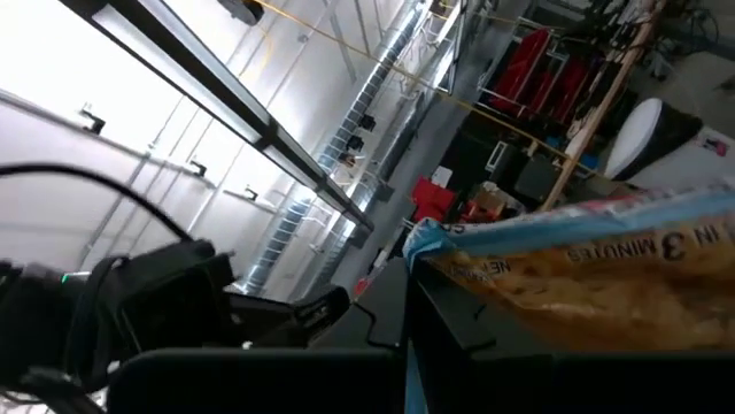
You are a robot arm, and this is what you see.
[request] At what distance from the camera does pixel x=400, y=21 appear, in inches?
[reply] 167.9
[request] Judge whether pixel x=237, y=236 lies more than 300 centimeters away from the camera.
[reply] Yep.
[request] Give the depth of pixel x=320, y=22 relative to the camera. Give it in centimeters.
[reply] 324.0
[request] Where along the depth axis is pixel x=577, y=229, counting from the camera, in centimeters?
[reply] 10.3
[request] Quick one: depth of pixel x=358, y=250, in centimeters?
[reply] 501.8
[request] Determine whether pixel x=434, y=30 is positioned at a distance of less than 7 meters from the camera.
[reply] Yep.
